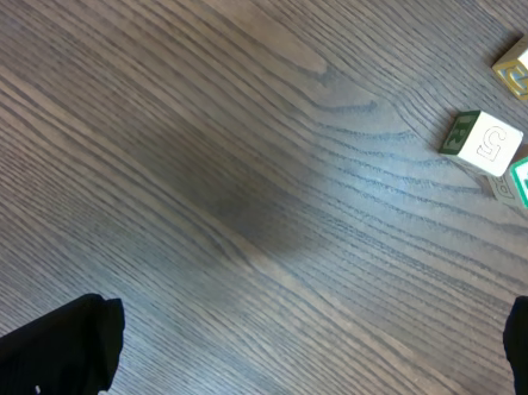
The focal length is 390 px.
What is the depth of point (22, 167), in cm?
24.1
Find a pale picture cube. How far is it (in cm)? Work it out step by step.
Pixel: (482, 143)
Opposite edges: (452, 127), (512, 157)
Size in the image = sqrt((512 - 452)^2 + (157 - 127)^2) = 67 px
True size: about 3.9 cm
Depth = focal length * true size / size in the image = 390 * 3.9 / 67 = 22.7 cm
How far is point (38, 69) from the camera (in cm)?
23.6
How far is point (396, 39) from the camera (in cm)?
24.6
